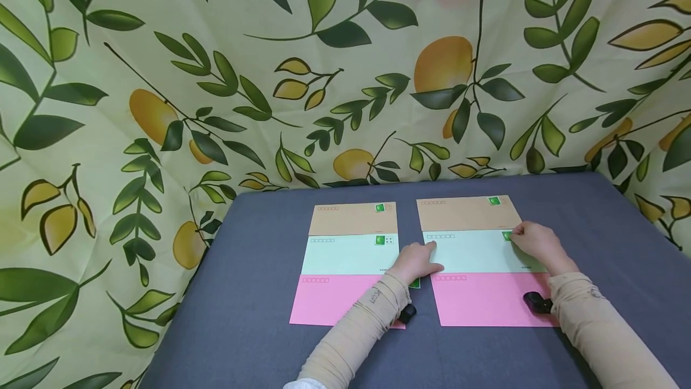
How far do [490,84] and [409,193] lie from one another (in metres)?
0.322

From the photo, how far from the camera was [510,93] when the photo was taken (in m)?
0.502

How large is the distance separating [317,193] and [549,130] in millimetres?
591

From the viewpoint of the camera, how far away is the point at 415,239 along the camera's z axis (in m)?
0.576

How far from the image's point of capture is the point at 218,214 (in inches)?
27.04

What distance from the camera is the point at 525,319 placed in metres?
0.429

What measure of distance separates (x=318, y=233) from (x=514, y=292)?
0.427 meters

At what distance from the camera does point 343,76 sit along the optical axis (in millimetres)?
466

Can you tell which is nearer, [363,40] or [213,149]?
[363,40]

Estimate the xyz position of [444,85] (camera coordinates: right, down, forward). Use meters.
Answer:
(0.184, -0.223, 0.458)

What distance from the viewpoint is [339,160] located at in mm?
652

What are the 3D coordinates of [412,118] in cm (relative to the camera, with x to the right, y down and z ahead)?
(14.6, -18.0, 53.0)

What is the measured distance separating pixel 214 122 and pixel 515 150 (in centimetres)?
73.9

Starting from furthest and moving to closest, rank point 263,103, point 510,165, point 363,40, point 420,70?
point 510,165 > point 263,103 > point 420,70 > point 363,40

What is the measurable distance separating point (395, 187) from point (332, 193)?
182 mm

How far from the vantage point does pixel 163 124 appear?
1.700 feet

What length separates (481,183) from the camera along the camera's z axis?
0.669 m

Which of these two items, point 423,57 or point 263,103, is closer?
point 423,57

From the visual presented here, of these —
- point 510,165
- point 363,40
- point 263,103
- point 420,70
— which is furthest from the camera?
point 510,165

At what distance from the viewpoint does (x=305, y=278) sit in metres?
0.550

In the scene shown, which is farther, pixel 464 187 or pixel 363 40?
pixel 464 187

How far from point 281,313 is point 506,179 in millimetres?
662

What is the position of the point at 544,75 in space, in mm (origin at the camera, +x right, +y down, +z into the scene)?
(373, -248, 465)
